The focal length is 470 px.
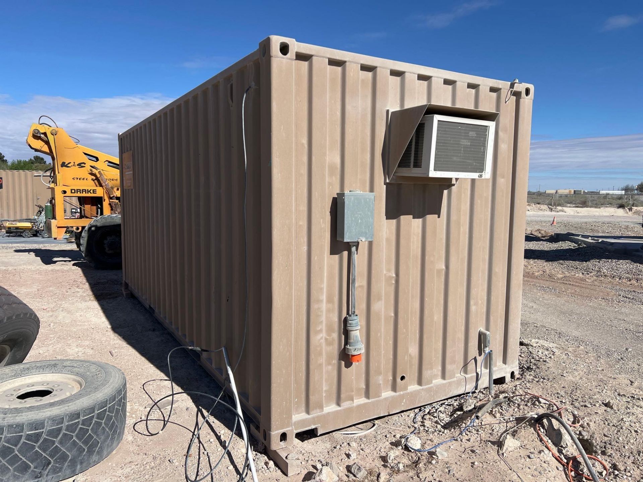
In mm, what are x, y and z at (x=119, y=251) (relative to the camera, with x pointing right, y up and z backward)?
(-4694, -252, -10930)

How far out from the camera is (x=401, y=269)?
12.2ft

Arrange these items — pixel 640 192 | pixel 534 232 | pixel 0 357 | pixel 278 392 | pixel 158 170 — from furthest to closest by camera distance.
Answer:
1. pixel 640 192
2. pixel 534 232
3. pixel 158 170
4. pixel 0 357
5. pixel 278 392

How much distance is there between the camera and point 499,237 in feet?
14.0

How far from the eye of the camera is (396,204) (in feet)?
12.0

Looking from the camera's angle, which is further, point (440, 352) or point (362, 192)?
point (440, 352)

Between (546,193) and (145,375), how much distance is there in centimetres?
7738

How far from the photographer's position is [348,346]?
3.47m

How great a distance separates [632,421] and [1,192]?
2541cm

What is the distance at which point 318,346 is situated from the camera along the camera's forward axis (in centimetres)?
343

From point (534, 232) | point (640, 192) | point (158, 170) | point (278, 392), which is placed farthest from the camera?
point (640, 192)

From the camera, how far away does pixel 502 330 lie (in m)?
4.43

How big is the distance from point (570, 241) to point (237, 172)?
15.3 m

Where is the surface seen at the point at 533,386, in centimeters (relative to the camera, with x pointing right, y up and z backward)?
(193, -133, -430)

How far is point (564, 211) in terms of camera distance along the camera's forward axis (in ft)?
131

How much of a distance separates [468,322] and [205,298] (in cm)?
244

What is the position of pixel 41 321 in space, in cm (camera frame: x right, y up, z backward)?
(-385, -111, -647)

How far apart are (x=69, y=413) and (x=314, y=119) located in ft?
7.97

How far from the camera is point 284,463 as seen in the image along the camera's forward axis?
3.15 meters

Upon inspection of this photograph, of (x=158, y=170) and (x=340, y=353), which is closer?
(x=340, y=353)

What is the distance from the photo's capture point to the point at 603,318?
23.3 ft

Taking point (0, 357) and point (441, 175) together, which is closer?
point (441, 175)

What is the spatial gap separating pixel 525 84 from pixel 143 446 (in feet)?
14.2
